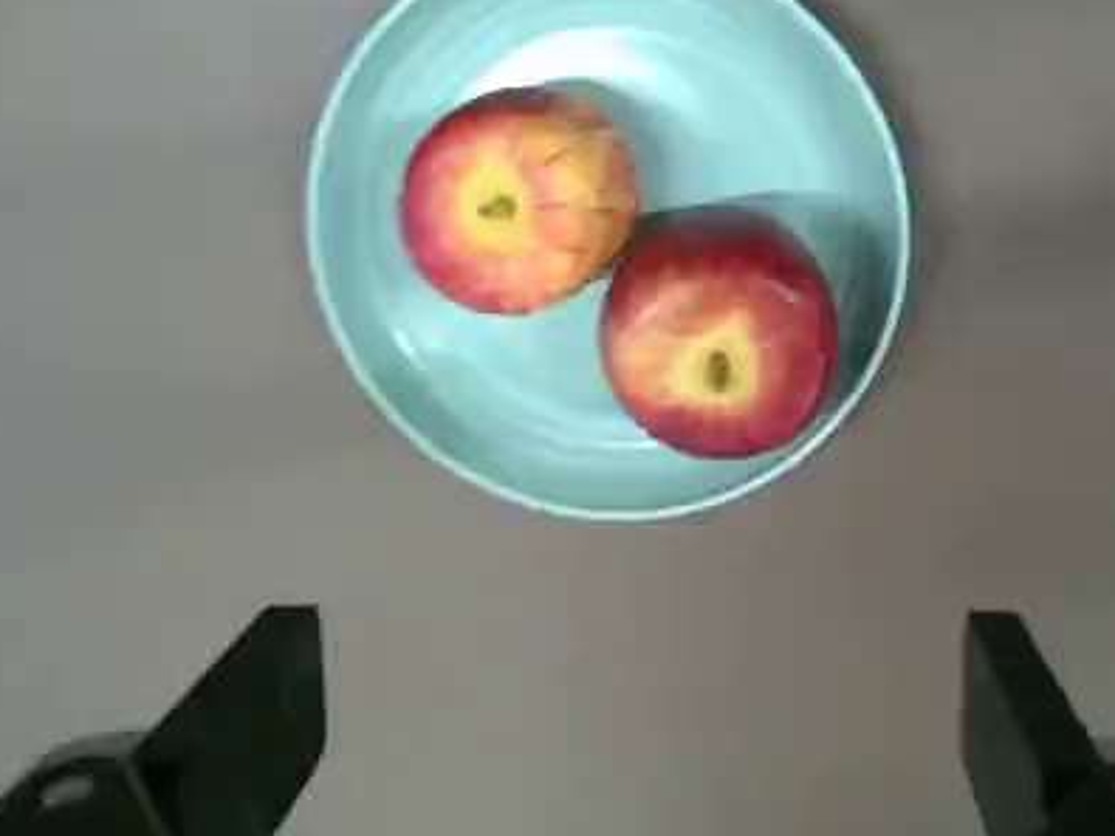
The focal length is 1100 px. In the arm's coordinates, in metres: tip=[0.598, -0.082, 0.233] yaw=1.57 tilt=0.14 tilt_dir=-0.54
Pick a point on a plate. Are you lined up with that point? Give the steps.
Plate: pixel (732, 88)
Spot straight below the gripper: (731, 305)
Error right in the image ≈ -0.004 m
Error up in the image ≈ 0.058 m
Image right, in the arm's axes = (cos(yaw), sin(yaw)) = (cos(1.57), sin(1.57)) = (0.001, 1.000)
Image up, in the arm's axes = (-sin(yaw), cos(yaw)) = (-1.000, 0.001)
Move = error right * image right + error up * image up = -0.004 * (0.001, 1.000) + 0.058 * (-1.000, 0.001) = (-0.058, -0.004) m
Target = tip + move = (0.598, -0.082) + (-0.058, -0.004) = (0.540, -0.086) m
Distance to move = sqrt((-0.058)^2 + (-0.004)^2) = 0.058 m
Lined up (within 0.02 m)? 0.058 >= 0.02, so no
